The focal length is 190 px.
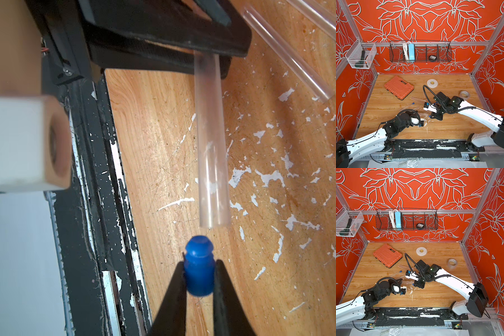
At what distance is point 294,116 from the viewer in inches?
7.89

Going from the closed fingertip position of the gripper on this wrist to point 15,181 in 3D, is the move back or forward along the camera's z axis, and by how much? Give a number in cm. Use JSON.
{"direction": "back", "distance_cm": 3.2}

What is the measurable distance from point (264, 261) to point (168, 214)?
5.12 inches

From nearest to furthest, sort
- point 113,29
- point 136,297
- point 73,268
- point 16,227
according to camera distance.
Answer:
1. point 113,29
2. point 136,297
3. point 73,268
4. point 16,227

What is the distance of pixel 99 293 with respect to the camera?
0.929ft

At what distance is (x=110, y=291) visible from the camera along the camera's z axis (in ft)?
0.92

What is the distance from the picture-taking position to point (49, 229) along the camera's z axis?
315 millimetres

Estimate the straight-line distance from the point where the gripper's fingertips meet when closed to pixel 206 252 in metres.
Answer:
0.01

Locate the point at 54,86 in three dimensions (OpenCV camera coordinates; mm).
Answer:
(-168, -115, 318)

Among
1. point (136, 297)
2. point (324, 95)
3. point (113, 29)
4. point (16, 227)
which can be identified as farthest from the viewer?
point (16, 227)

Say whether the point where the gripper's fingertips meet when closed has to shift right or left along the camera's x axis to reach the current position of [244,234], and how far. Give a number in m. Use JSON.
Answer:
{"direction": "right", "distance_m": 0.076}

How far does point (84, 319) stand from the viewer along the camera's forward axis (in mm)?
290

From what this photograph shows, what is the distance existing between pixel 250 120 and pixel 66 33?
7.56 inches

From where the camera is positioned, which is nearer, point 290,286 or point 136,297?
point 290,286

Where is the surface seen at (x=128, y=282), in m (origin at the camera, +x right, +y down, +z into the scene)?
(-0.050, 0.144, 0.271)

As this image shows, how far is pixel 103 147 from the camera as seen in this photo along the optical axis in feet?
0.95

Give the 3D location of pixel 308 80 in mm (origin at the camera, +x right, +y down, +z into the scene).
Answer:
(165, -97, 193)

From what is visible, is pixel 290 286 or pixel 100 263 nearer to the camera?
pixel 290 286

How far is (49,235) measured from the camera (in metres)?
0.32

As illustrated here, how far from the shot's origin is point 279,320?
0.20m

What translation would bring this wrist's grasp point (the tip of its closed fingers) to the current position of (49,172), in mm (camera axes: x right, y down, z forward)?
(-54, -47, -28)

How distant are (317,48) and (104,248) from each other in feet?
1.20

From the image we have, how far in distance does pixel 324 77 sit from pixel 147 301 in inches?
13.45

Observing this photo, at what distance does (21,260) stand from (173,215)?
24.9cm

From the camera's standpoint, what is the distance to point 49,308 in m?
0.31

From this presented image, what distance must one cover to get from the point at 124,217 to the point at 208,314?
0.517ft
